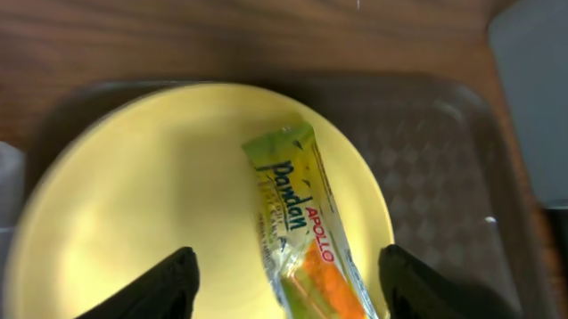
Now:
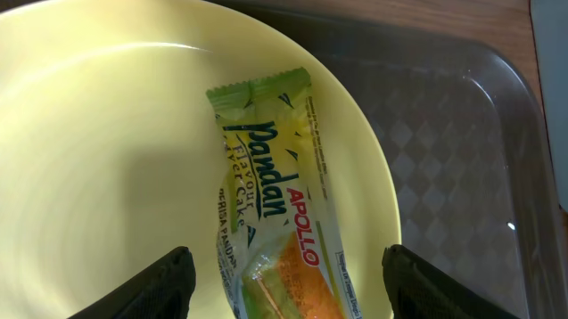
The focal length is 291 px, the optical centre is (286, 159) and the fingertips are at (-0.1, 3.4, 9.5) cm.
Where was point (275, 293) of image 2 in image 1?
[305, 285]
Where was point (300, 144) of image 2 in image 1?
[311, 175]
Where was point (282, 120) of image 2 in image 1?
[296, 159]
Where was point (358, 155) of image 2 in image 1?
[353, 178]
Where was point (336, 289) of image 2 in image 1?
[348, 276]
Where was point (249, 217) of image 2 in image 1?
[280, 231]
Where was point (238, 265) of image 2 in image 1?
[276, 266]
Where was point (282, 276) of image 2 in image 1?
[308, 272]
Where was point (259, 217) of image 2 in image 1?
[287, 231]
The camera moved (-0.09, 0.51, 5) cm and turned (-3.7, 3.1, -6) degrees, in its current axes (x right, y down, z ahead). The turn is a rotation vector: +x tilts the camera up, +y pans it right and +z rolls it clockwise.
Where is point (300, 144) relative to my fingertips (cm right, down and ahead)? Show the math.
In image 1: (311, 175)
Lens distortion: small
With the camera's turn undone = (311, 175) rotated by (3.7, -3.1, 6) degrees = (294, 158)
Shift in y = 158 - 144 = 14 px
Pixels from centre = 158 - 159 = -1 px
Depth = (focal length * move down - pixels from centre * move ahead) / shift = (291 * 0.51 - (-1) * 5) / 14 = (148.41 - (-5)) / 14 = 153.41 / 14 = 11.0 cm
Right of the camera = (x - centre x) * depth / focal length = (300 - 286) * 11.0 / 291 = 0.5 cm
Down from the camera = (y - centre y) * depth / focal length = (144 - 159) * 11.0 / 291 = -0.6 cm
From the fingertips = (right, down, depth) - fingertips = (0.5, -0.6, 11.0) - (-0.1, 3.4, 9.5) = (0.6, -4.0, 1.5) cm
Would the fingertips close on that exact spot? no
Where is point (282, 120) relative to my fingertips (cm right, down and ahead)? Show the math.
In image 1: (296, 159)
Lens distortion: small
With the camera's turn undone = (296, 159) rotated by (3.7, -3.1, 6) degrees = (281, 140)
Shift in y = 140 - 120 = 20 px
Pixels from centre = 140 - 159 = -19 px
Depth = (focal length * move down - pixels from centre * move ahead) / shift = (291 * 0.51 - (-19) * 5) / 20 = (148.41 - (-95)) / 20 = 243.41 / 20 = 12.2 cm
Right of the camera = (x - centre x) * depth / focal length = (282 - 286) * 12.2 / 291 = -0.2 cm
Down from the camera = (y - centre y) * depth / focal length = (120 - 159) * 12.2 / 291 = -1.6 cm
From the fingertips = (right, down, depth) - fingertips = (-0.2, -1.6, 12.2) - (-0.1, 3.4, 9.5) = (-0.1, -5.0, 2.7) cm
Would the fingertips close on that exact spot? no
